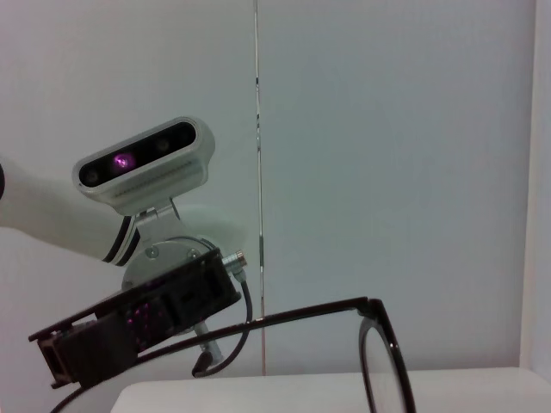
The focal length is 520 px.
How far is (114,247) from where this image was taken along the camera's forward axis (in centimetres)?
40.3

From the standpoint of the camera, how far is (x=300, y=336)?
0.796 metres

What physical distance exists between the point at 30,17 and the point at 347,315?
1.977 ft

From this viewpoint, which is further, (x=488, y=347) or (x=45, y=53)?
(x=488, y=347)

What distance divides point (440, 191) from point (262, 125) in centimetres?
28.2

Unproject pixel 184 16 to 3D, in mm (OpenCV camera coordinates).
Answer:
(-127, -251, 690)

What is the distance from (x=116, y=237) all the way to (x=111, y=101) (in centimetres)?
36.2

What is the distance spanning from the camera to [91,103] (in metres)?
0.705

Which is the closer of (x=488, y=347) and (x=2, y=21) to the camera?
(x=2, y=21)

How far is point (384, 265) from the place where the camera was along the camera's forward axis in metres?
0.789

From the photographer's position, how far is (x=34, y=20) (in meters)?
0.679

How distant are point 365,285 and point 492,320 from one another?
0.698 feet

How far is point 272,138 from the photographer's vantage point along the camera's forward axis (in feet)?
2.411

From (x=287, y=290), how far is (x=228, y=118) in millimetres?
268

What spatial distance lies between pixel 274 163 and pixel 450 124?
262mm

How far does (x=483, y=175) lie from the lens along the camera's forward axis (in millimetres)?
778

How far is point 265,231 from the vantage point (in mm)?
761

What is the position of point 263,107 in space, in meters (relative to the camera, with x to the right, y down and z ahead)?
(-0.024, -0.140, 0.725)

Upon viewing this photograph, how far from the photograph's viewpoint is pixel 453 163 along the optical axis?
30.31 inches

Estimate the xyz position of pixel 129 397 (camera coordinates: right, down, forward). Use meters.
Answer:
(-0.207, 0.258, 0.716)
